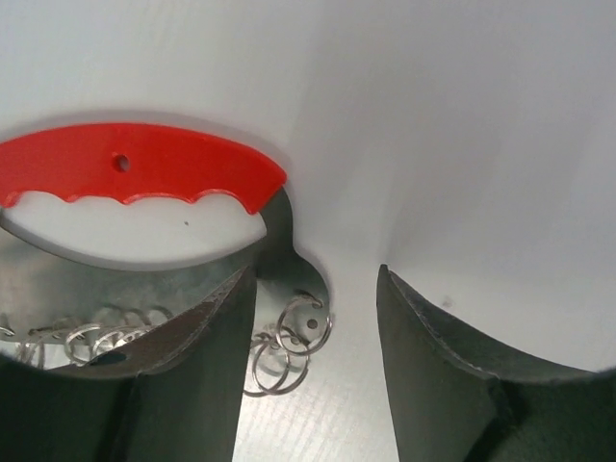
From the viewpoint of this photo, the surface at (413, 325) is 0.094 m away.
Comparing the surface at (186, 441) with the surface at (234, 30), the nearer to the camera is the surface at (186, 441).
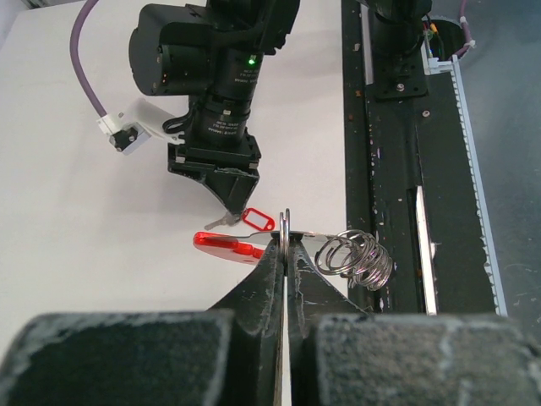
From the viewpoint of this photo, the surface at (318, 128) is 0.514 m away.
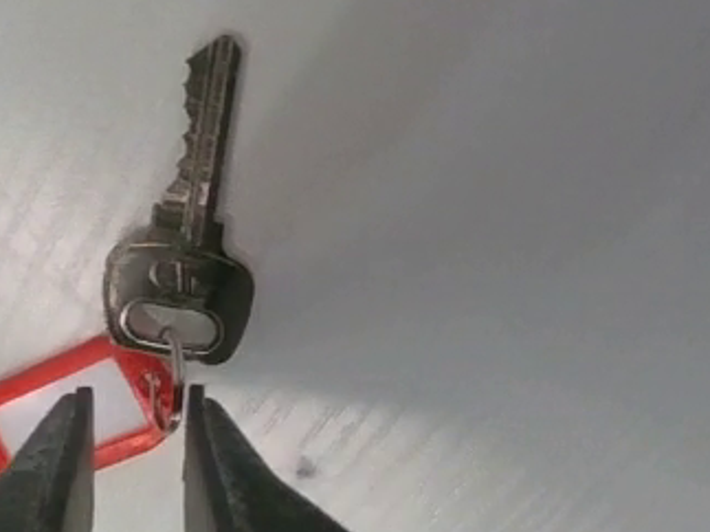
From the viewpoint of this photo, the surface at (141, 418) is 0.163 m away.
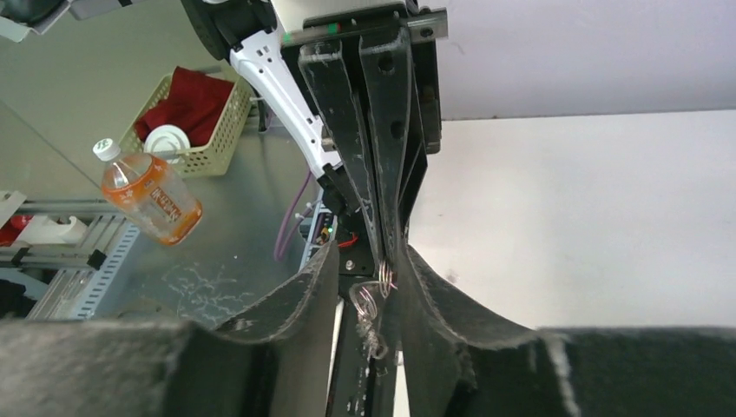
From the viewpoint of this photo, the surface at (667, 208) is 0.553 m away.
